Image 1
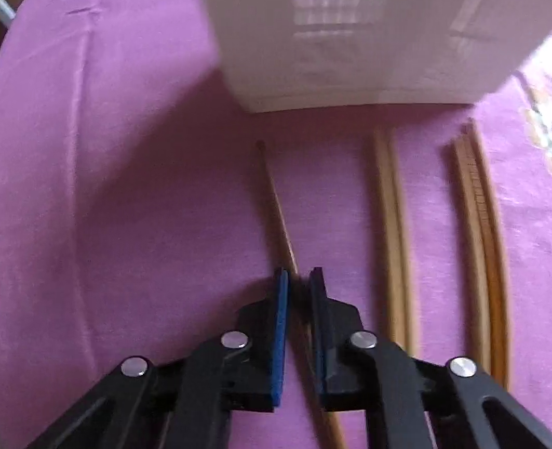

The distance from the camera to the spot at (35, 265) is 141 millimetres.
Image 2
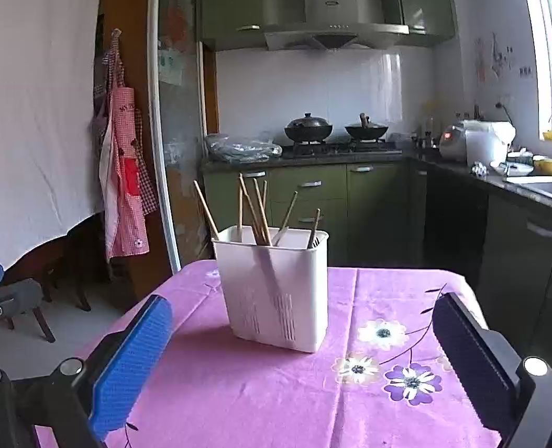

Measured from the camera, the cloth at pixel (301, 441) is 278 millimetres away.
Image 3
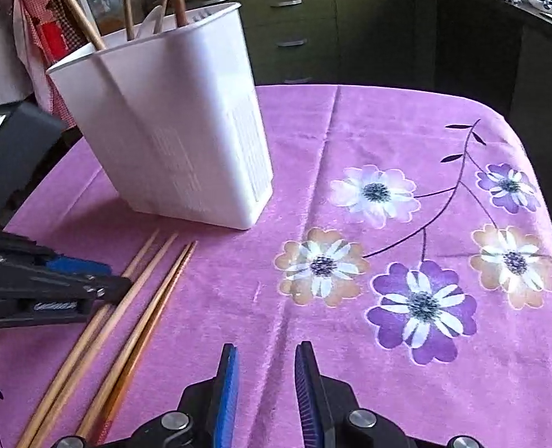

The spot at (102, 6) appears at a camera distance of 1048 millimetres.
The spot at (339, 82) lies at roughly 1740 millimetres from the camera.
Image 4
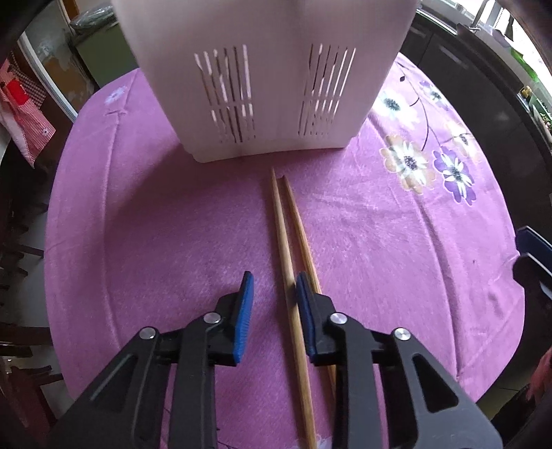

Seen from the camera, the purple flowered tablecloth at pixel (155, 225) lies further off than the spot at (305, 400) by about 37 millimetres.
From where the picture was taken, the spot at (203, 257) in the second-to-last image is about 254 millimetres away.
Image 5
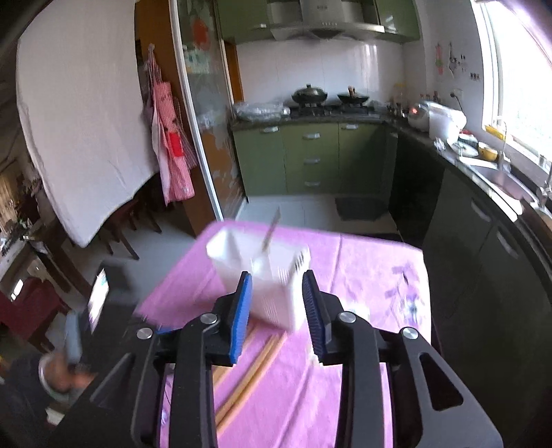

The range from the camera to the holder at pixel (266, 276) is 257 millimetres.
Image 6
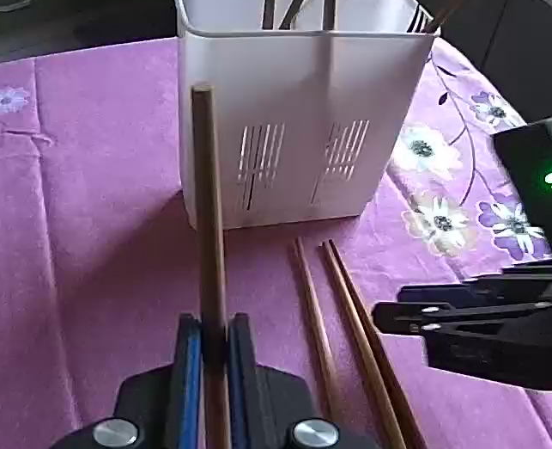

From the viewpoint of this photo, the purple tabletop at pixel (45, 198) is 363 millimetres away.
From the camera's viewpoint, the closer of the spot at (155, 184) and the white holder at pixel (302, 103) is the white holder at pixel (302, 103).
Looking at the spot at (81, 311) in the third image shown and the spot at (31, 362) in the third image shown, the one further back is the spot at (31, 362) in the third image shown.
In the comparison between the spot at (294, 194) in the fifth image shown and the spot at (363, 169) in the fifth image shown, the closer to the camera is the spot at (363, 169) in the fifth image shown.
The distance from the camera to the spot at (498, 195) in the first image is 132 millimetres.
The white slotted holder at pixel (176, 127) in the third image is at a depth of 203 millimetres.
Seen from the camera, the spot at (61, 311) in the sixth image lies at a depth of 308 millimetres.
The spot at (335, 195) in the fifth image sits 1953 millimetres from the camera.
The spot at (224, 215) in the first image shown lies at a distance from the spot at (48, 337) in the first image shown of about 122 millimetres.
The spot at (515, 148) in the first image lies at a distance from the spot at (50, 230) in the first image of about 259 millimetres.
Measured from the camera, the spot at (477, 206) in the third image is 248 millimetres away.
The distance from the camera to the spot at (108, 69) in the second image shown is 1250 millimetres.
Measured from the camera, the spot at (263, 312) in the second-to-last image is 342 millimetres away.
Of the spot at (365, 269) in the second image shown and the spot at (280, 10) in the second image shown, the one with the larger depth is the spot at (280, 10) in the second image shown.
